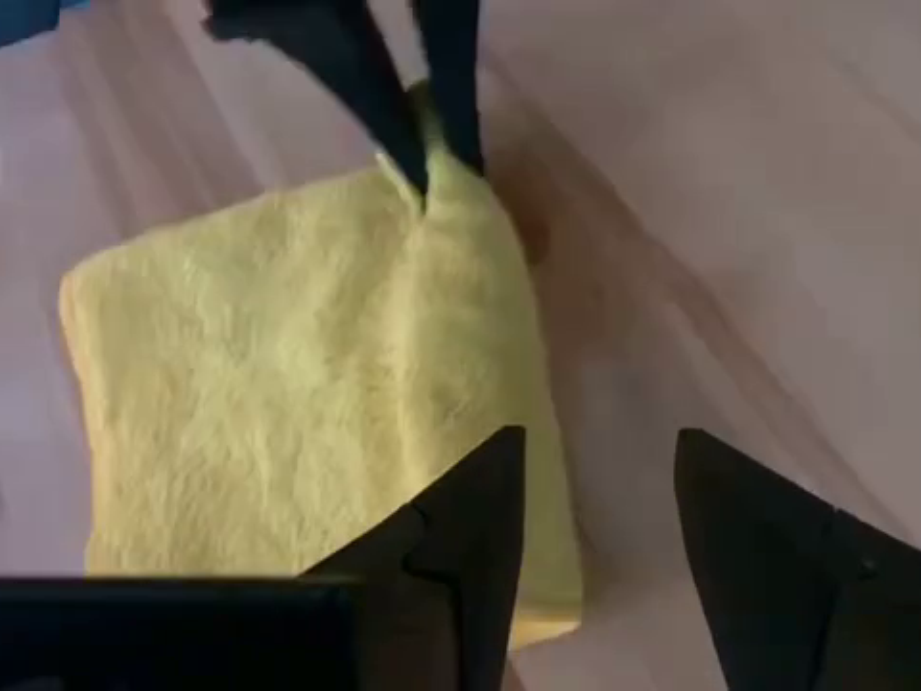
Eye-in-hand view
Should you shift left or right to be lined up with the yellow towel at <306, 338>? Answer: Left
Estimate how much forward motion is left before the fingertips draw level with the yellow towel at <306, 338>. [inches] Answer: 3 in
